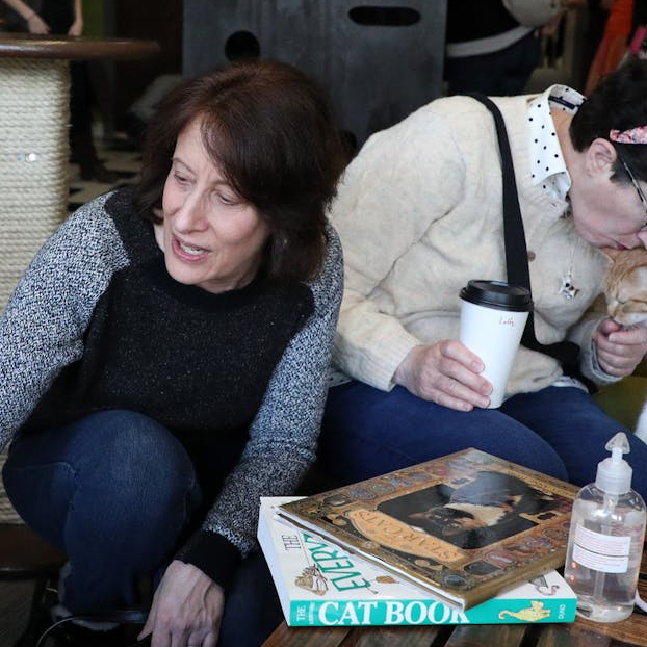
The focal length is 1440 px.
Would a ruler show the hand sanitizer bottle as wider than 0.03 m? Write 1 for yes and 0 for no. 1
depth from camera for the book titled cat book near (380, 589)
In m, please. 1.24 m
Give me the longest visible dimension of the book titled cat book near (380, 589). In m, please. 0.27 m
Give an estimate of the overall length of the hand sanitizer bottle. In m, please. 0.17 m
